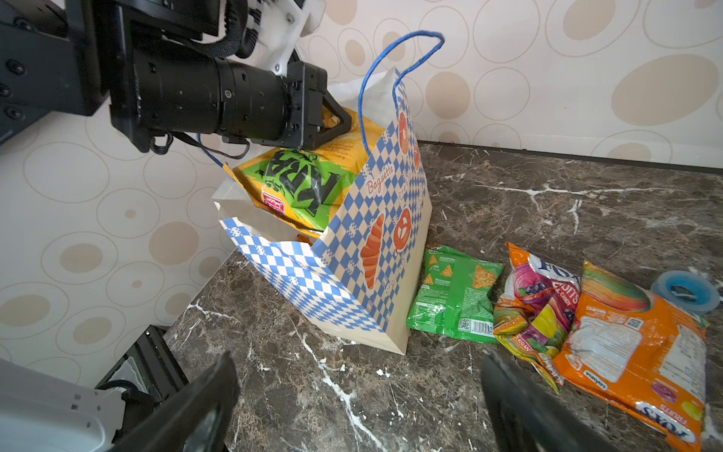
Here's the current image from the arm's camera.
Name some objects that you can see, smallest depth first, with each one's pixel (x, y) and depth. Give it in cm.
1. blue checkered paper bag: [357, 281], 24.7 cm
2. purple yellow snack bag: [534, 315], 34.0 cm
3. green snack bag: [452, 300], 36.4 cm

